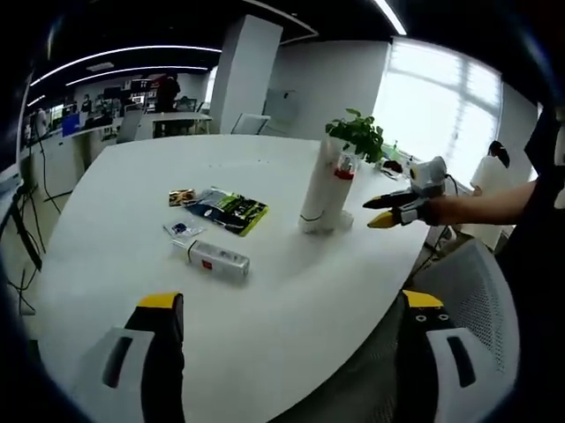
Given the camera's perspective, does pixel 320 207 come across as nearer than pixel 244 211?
Yes

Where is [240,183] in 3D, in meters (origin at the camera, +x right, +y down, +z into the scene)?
(-0.127, -0.075, 0.498)

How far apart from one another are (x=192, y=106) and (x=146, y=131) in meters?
2.138

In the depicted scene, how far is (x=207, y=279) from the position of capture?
226 mm

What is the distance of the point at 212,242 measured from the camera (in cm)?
28.9

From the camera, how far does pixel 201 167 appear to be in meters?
0.541

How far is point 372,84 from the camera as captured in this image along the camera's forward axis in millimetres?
2010

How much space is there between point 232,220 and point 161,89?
4380 mm

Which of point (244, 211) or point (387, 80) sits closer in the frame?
point (244, 211)

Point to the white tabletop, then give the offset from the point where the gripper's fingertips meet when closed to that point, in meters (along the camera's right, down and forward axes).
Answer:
(291, 291), offset (0.009, 0.061, 0.119)

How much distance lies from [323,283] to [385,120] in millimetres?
2644

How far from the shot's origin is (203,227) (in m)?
0.313

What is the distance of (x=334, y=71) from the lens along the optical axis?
234.5 centimetres

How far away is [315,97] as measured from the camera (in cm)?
272.2

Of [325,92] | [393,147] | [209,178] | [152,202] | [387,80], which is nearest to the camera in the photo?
[152,202]

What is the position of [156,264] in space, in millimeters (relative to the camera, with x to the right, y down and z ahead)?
(-191, 79, 217)

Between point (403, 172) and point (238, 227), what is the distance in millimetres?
1540

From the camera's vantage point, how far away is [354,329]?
0.657ft
